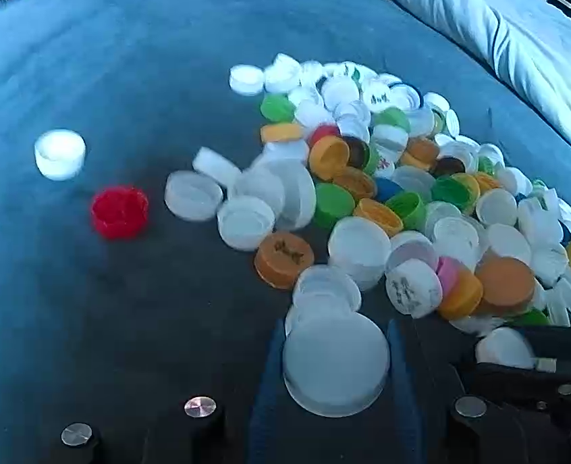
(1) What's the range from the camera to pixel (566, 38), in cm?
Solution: Approximately 93.3 cm
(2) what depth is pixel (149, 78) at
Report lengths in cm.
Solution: Approximately 31.1 cm
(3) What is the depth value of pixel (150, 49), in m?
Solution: Approximately 0.346 m
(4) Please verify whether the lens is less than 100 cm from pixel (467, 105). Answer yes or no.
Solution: Yes
